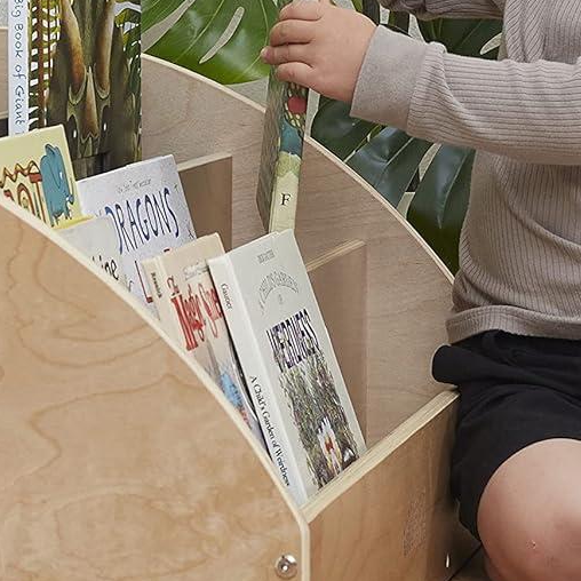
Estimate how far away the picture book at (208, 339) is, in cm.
119.4
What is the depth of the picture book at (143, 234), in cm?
132.6
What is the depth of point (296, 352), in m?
1.26
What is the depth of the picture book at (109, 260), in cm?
120.8
